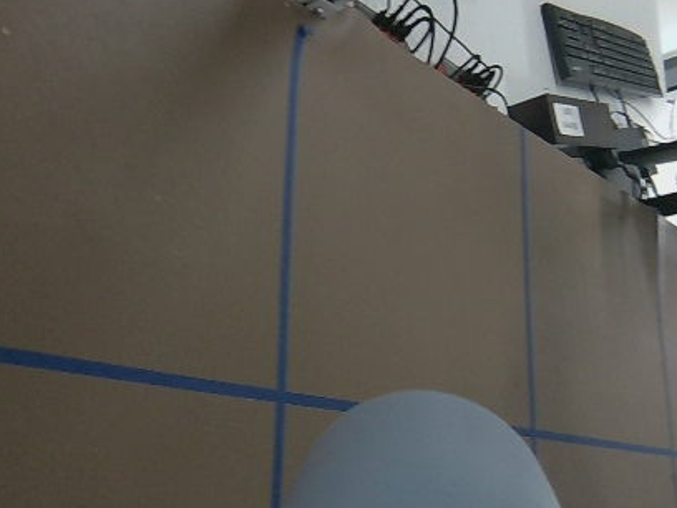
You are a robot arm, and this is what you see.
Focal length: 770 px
If I'm looking through this camera, how far away is the spot at pixel <233, 495>? 0.599 m
Find the depth of the spot at pixel <510, 381>. 0.901 m
How far is the spot at pixel <573, 4> from where the picture was taken? 1.482 m
Could you estimate how much farther the spot at pixel <264, 0> is from the camera than the spot at pixel <12, 427>? 0.225 m
distance from camera to the spot at pixel <468, 83>? 1.050 m
